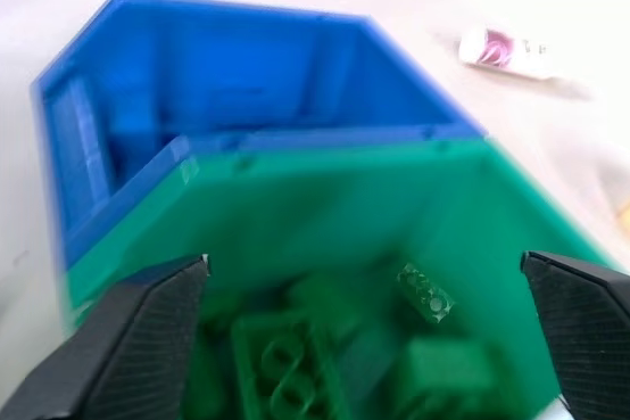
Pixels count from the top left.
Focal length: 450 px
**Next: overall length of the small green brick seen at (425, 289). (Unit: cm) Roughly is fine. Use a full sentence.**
From one end to the other, the small green brick seen at (425, 289) is roughly 3 cm.

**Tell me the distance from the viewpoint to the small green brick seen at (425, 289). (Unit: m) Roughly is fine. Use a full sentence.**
The small green brick seen at (425, 289) lies at roughly 0.23 m from the camera.

